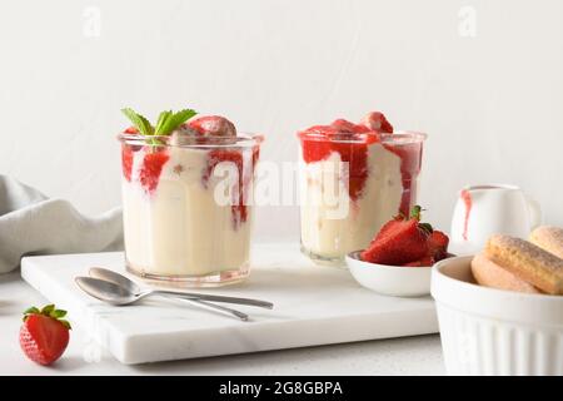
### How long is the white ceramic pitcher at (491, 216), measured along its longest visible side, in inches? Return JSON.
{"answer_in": 2.7}

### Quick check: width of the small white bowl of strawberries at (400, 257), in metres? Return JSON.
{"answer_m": 0.062}

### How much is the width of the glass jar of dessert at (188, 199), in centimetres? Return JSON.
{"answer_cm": 8.2}

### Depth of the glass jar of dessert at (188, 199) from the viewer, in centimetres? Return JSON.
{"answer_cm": 89.6}

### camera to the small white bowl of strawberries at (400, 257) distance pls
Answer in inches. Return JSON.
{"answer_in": 35.1}

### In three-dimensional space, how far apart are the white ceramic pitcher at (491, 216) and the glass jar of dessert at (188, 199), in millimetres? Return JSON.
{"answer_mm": 270}

